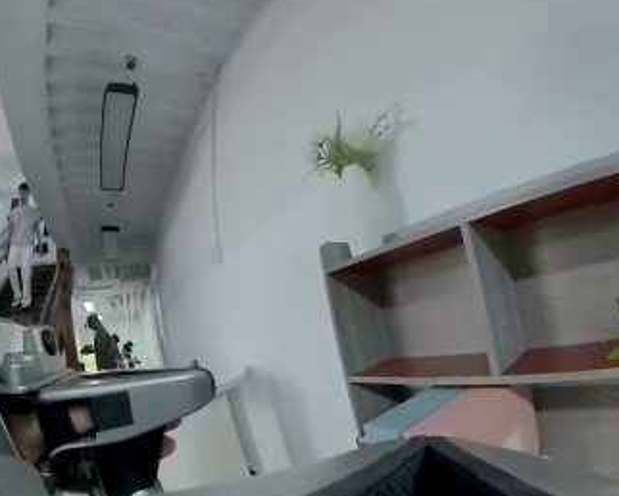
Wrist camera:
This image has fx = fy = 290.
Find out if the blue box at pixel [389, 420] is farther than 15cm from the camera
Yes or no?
yes
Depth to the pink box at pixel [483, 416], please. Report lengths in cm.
27.1cm
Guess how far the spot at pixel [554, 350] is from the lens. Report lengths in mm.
289mm
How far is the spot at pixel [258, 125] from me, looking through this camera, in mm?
1283mm
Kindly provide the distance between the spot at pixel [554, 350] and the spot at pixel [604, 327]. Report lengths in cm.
8.4cm
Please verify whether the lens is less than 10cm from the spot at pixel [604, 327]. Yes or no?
no
